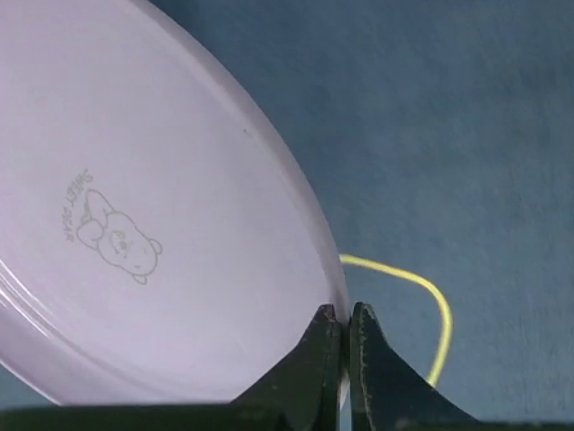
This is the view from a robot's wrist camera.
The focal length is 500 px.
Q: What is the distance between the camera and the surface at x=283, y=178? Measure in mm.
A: 126
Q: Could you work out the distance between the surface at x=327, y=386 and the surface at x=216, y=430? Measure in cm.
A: 5
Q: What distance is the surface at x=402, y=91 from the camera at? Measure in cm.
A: 24
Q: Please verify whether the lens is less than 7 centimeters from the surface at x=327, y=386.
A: Nope.
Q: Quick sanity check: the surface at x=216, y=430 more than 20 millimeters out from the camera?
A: Yep.
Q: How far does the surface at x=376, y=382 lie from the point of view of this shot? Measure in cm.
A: 8
